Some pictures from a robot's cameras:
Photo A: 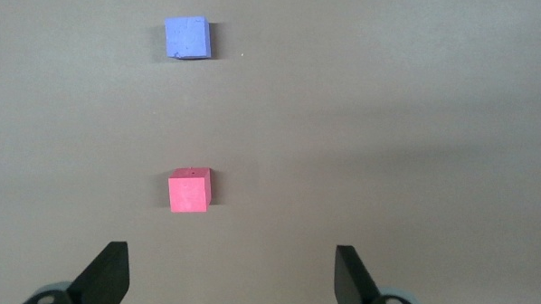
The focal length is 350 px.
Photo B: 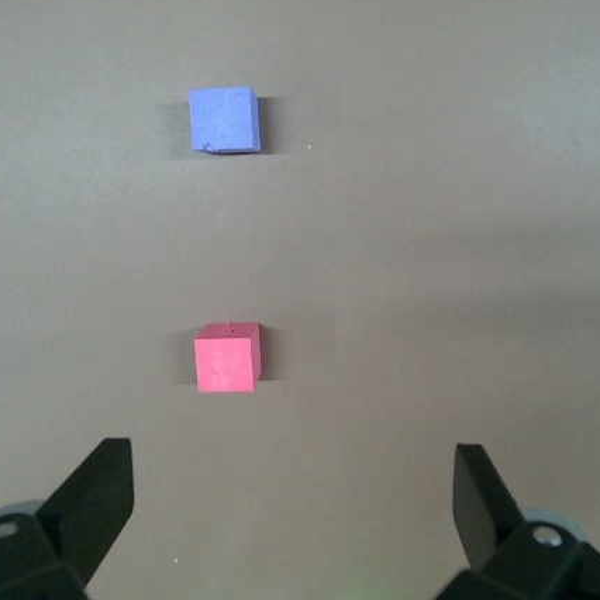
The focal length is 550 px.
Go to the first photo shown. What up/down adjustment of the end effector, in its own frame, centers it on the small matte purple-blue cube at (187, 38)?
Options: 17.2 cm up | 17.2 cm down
17.2 cm up
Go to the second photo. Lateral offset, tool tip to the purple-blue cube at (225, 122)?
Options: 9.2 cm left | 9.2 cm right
9.2 cm left
